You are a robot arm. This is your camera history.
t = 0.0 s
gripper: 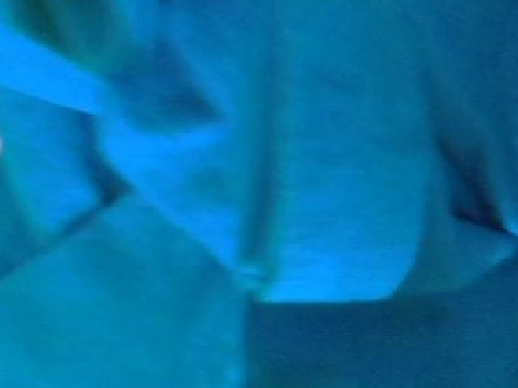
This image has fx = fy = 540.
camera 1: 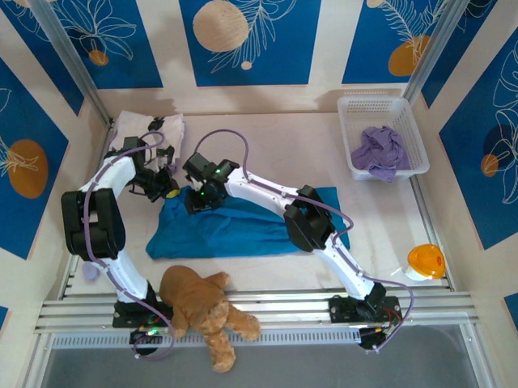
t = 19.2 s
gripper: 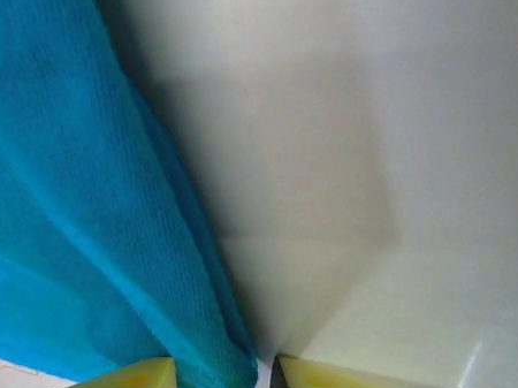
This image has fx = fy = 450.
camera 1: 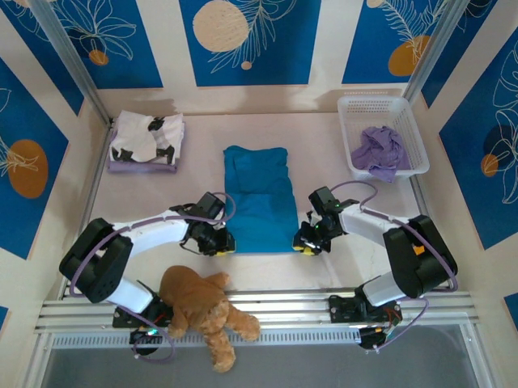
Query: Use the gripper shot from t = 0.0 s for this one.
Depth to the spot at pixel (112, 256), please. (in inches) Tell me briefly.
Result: Roughly 5.8 in.
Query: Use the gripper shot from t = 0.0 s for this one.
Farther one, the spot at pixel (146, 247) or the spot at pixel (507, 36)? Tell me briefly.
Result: I'd go with the spot at pixel (146, 247).
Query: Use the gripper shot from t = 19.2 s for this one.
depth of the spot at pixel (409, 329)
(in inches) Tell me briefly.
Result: The depth is 2.8 in.
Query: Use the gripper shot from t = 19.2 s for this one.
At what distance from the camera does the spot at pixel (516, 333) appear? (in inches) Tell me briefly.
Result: Looks like 2.5 in.
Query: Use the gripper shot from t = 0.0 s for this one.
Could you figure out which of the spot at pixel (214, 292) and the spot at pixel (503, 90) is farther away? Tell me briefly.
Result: My answer is the spot at pixel (214, 292).
